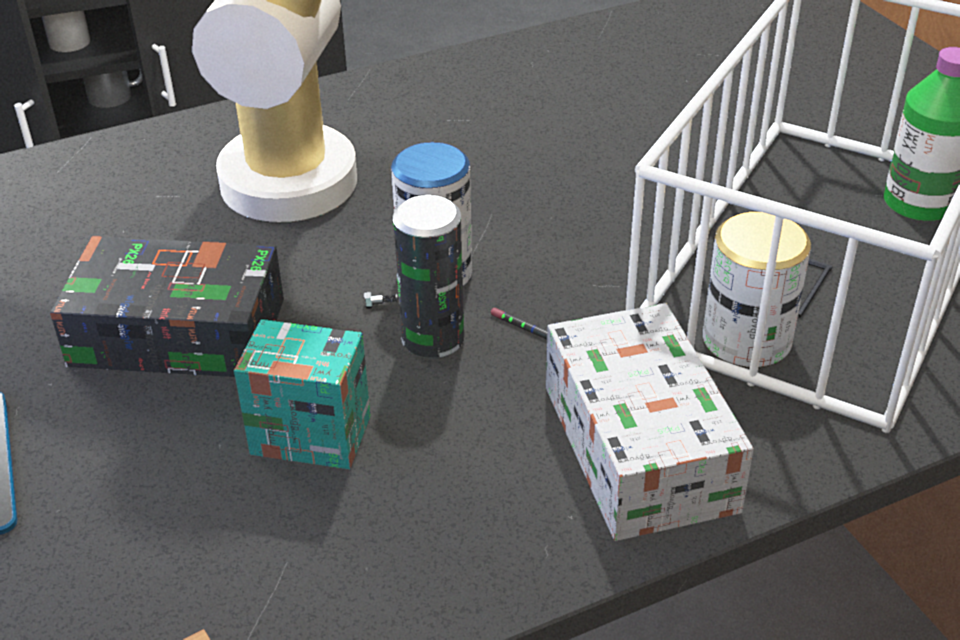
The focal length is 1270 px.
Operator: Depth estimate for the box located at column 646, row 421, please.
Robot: It's 90.5 cm away.
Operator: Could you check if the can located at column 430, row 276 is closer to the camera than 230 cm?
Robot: yes
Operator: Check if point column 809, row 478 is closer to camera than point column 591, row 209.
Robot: yes
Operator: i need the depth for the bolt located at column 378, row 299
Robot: Roughly 110.8 cm from the viewpoint.
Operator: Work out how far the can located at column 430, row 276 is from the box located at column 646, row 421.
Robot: Looks like 21.2 cm.
